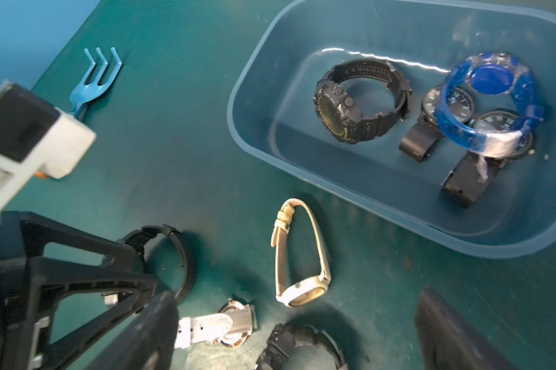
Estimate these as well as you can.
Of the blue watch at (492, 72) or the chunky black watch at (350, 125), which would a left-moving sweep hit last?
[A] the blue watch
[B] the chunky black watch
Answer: B
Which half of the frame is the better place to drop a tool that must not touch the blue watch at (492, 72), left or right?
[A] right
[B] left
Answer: B
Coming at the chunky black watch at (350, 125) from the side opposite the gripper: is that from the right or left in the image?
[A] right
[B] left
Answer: A
